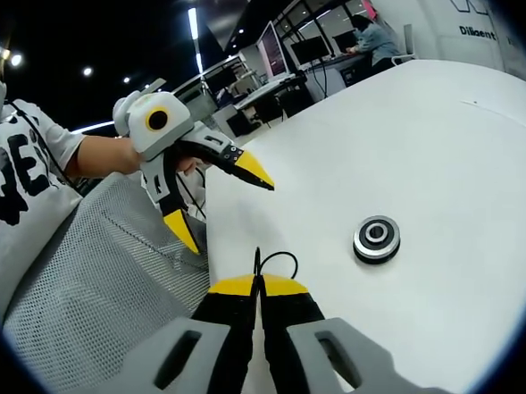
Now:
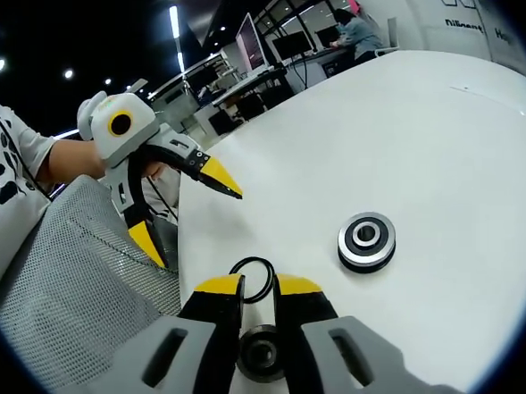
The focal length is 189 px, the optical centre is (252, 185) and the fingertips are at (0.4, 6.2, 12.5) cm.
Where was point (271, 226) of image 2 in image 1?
[295, 223]
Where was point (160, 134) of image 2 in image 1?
[194, 131]
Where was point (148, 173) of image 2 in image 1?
[181, 169]
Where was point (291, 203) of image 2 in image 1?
[313, 204]
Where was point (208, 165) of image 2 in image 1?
[242, 159]
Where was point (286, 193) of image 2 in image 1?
[308, 195]
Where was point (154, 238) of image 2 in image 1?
[189, 226]
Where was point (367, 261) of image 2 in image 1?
[376, 254]
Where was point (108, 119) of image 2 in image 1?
[145, 115]
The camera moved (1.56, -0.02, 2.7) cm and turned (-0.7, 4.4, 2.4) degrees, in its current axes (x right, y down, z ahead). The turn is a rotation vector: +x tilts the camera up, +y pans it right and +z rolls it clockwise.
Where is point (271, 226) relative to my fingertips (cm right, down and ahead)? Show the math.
In image 1: (295, 223)
Lens distortion: too large to triangulate
Depth ≈ 18.5 cm
Right of the camera = (x - centre x) · depth / focal length = (271 - 252) · 18.5 / 189 = 1.9 cm
Down from the camera = (y - centre y) · depth / focal length = (226 - 185) · 18.5 / 189 = 4.0 cm
Offset = (right, down, depth) - fingertips = (1.9, 4.0, 18.5) - (0.4, 6.2, 12.5) = (1.5, -2.2, 6.0) cm
Is that point where the fingertips would close? no
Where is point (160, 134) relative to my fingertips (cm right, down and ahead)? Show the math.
In image 1: (194, 131)
Lens distortion: too large to triangulate
Depth ≈ 19.5 cm
Right of the camera ≈ -10.7 cm
Down from the camera ≈ -5.9 cm
Offset = (right, down, depth) - fingertips = (-10.7, -5.9, 19.5) - (0.4, 6.2, 12.5) = (-11.1, -12.1, 7.0) cm
Is that point where the fingertips would close? no
